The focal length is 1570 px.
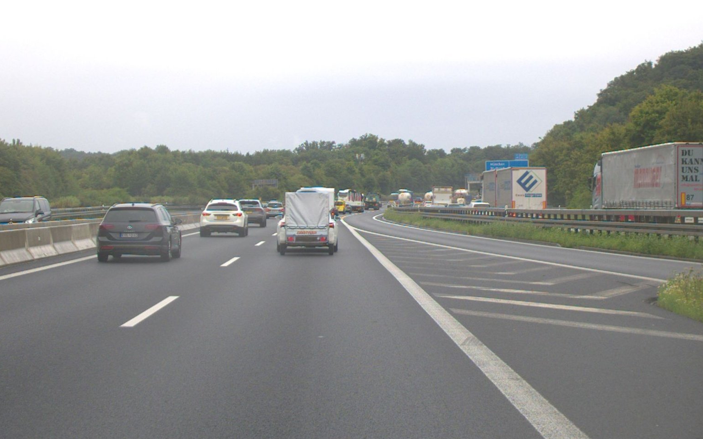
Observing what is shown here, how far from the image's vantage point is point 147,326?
18.9 m

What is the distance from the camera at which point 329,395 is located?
12.5 meters

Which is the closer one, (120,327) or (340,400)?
(340,400)

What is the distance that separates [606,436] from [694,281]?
15400 mm

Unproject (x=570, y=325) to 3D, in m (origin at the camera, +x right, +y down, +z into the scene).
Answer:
(2.71, 1.30, 19.48)

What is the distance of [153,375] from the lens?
44.2 feet

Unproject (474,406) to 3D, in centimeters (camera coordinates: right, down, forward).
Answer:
(91, 138, 1166)

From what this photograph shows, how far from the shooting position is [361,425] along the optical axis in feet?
35.1

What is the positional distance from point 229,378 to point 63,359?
7.18 feet

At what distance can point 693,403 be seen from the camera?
39.1 feet

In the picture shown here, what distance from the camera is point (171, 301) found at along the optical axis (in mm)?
23354

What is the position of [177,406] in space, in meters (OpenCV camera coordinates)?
(-1.29, 1.38, 11.62)

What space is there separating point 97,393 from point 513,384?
11.2 ft

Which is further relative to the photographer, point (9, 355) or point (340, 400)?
point (9, 355)

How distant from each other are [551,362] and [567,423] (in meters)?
4.04

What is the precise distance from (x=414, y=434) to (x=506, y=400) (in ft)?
5.92

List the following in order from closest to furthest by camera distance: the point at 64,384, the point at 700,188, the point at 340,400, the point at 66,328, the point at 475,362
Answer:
the point at 340,400
the point at 64,384
the point at 475,362
the point at 66,328
the point at 700,188

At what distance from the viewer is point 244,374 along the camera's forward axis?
44.2ft

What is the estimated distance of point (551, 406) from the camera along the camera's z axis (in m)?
11.7

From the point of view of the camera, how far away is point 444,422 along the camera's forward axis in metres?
10.9

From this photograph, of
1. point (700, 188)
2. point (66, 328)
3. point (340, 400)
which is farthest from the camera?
point (700, 188)

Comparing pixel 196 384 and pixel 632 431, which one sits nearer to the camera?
pixel 632 431

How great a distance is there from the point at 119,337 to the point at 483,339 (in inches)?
157
